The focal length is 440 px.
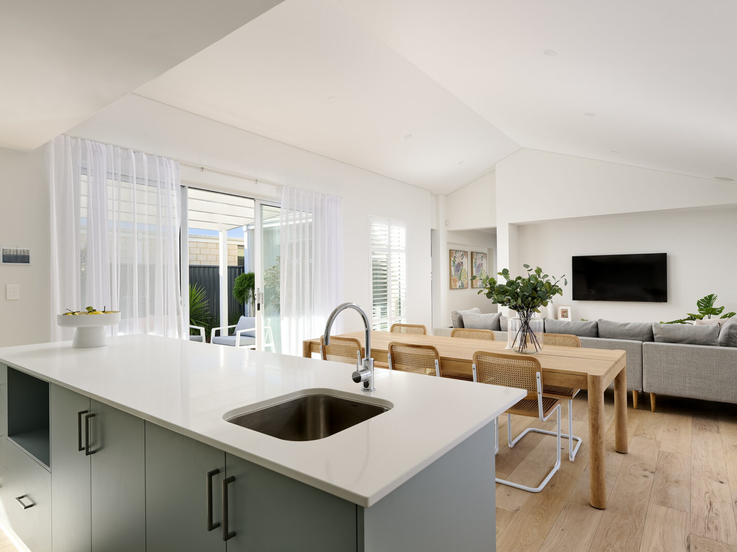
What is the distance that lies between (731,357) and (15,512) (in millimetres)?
4725

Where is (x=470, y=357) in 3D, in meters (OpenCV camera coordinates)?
(0.68, 0.54, 2.93)

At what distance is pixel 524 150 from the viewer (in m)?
7.04

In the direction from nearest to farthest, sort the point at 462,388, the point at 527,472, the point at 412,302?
the point at 462,388
the point at 527,472
the point at 412,302

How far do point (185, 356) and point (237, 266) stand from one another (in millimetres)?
5349

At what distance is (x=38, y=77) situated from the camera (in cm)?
193

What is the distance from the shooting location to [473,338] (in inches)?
156

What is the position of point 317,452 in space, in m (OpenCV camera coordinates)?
(-0.11, 0.40, 0.98)

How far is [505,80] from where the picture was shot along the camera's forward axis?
395 centimetres

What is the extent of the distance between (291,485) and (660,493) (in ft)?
8.04

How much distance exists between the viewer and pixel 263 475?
98 centimetres

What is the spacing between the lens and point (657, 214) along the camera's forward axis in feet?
22.3

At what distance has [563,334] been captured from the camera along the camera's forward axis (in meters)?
3.66

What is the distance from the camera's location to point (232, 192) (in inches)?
179

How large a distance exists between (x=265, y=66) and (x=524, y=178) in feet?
15.7

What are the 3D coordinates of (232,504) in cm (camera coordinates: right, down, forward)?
(-33, 55, 105)

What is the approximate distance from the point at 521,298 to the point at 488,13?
6.02ft

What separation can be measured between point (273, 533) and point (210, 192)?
420cm

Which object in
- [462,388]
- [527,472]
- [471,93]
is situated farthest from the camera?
[471,93]

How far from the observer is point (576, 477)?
2677mm

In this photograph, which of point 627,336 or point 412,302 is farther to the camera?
point 412,302

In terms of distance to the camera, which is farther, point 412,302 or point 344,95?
point 412,302

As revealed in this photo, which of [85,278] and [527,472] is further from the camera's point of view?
[85,278]
